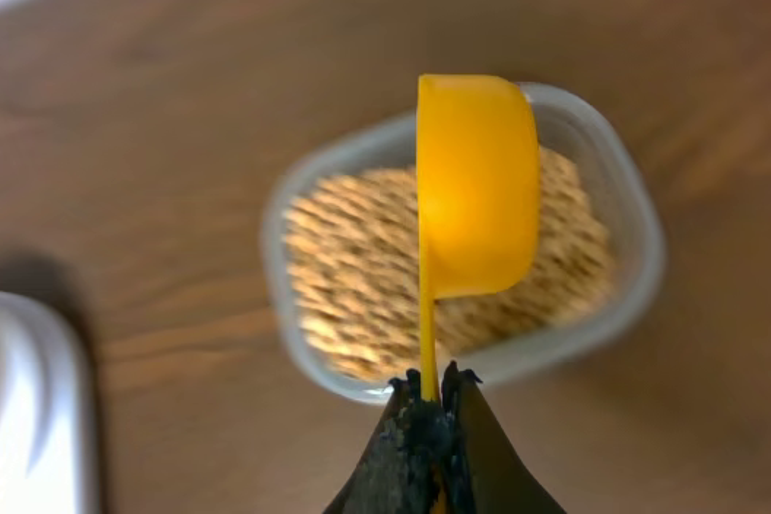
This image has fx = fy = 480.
Is the yellow scoop at (476, 132) to the gripper's left or to its right?
right
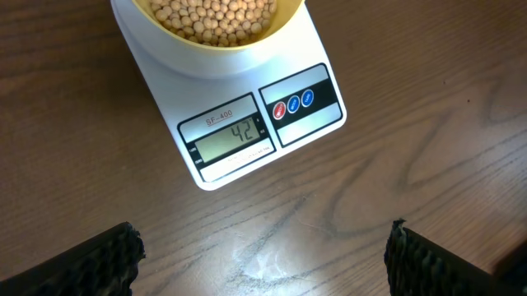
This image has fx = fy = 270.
Is the white scale at (244, 114) to the gripper's left or to its right?
left
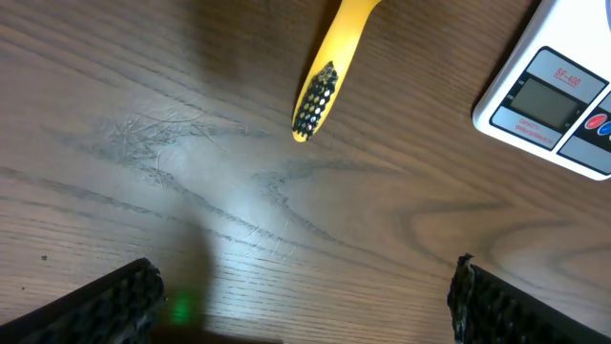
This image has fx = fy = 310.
Is the yellow scoop at (336, 52) to the gripper's left or to its right?
right
